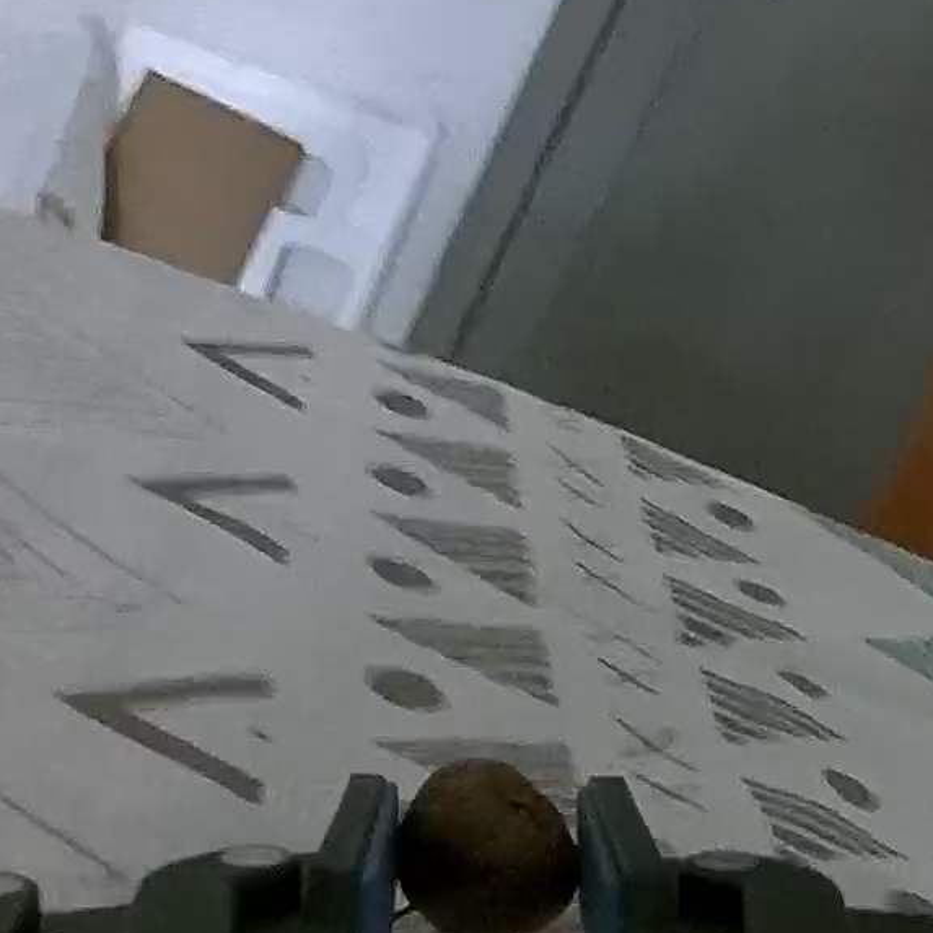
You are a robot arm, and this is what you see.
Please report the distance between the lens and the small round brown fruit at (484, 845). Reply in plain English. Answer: It's 13.2 centimetres away.
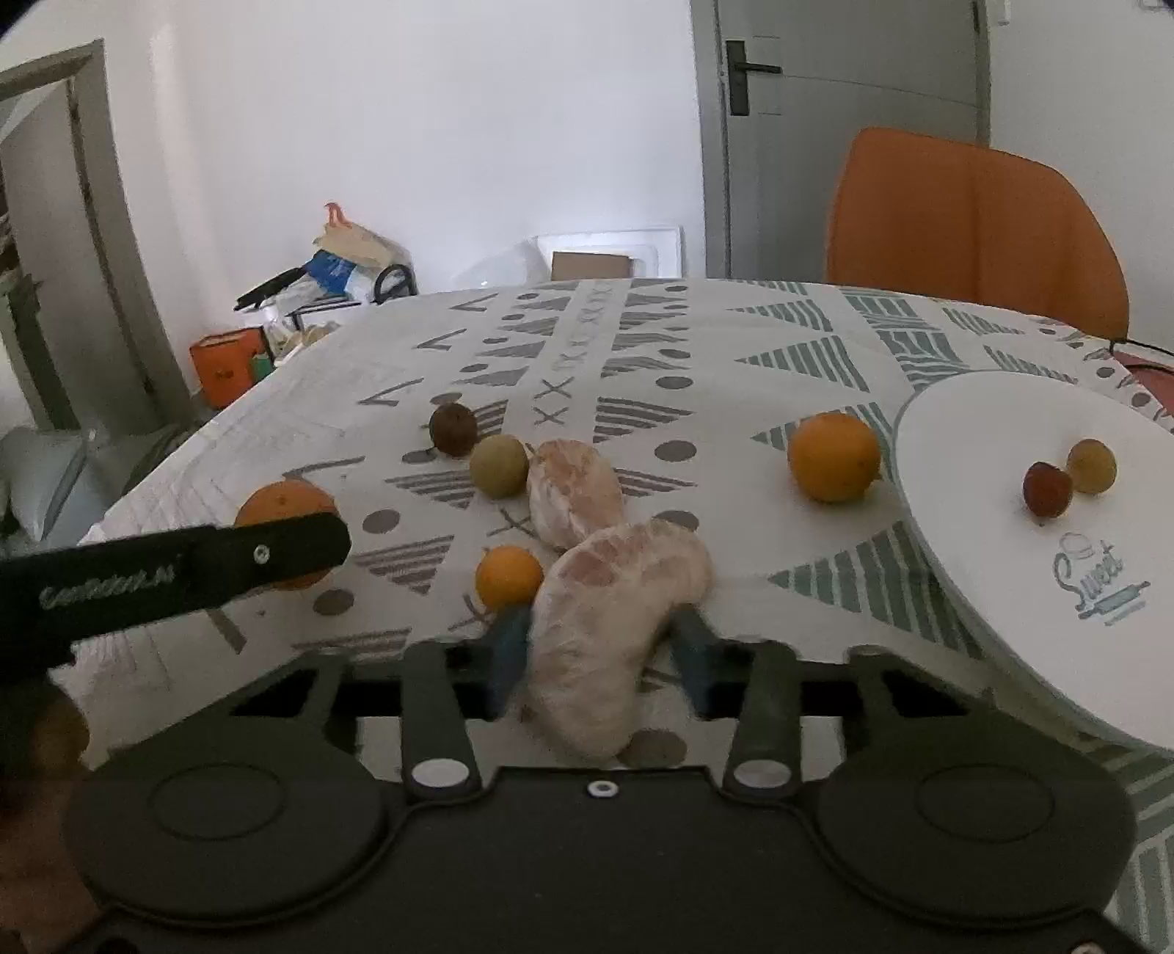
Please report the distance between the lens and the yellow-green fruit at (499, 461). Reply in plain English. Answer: It's 23.0 centimetres away.
